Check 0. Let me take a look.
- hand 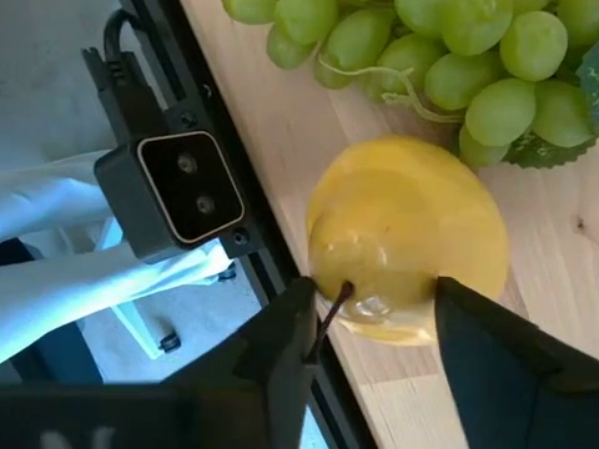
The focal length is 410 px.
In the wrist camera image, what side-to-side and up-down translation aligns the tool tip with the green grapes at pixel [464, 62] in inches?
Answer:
1.0 right and 2.3 up
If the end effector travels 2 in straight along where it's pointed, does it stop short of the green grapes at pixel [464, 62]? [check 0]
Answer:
no
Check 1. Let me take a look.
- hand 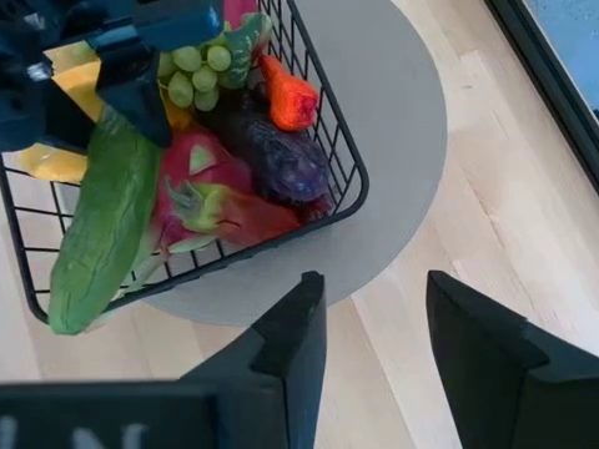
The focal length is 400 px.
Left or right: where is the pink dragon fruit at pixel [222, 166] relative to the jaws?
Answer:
left
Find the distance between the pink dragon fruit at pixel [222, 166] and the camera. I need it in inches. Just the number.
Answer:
10.6
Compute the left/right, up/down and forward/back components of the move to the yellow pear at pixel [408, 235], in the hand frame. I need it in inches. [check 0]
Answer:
0.4 right, 0.5 up and 0.4 forward
